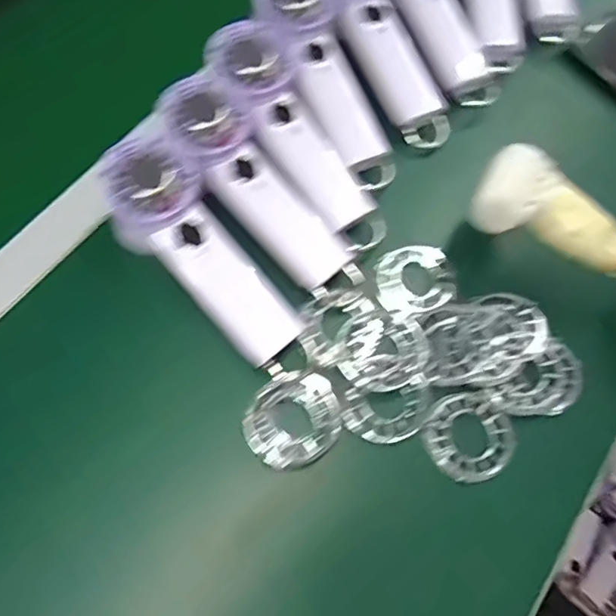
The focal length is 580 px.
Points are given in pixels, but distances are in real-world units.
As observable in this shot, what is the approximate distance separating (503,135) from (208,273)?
0.303m

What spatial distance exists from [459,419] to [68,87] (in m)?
0.697

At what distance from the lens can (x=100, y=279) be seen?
30.53 inches

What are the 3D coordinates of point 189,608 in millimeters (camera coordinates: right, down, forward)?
(-139, 350, 678)

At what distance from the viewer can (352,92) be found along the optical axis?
1.542 feet

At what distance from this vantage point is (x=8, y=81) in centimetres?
76.2

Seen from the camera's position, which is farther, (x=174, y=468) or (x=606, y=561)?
(x=606, y=561)

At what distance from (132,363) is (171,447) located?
123 millimetres

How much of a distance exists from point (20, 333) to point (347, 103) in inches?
19.45

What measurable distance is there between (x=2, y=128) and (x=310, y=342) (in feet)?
1.994

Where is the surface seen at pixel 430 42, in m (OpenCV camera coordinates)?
(0.107, -0.233, 0.505)

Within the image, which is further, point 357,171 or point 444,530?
point 444,530

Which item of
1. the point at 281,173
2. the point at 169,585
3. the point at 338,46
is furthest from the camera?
the point at 169,585

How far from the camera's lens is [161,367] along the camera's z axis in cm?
78.3

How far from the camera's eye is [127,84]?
81.1cm

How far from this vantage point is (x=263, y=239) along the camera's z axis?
41.8 centimetres

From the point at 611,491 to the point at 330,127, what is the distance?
2.904ft

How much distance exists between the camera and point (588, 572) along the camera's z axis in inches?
37.10

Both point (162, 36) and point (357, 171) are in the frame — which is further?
point (162, 36)

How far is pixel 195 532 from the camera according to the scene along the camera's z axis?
72.4 cm

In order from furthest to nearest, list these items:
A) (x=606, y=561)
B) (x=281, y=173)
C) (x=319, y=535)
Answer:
(x=606, y=561)
(x=319, y=535)
(x=281, y=173)

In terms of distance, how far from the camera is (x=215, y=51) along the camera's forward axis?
42.9 centimetres

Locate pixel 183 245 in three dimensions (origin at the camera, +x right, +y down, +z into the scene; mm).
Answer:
(-84, -43, 391)
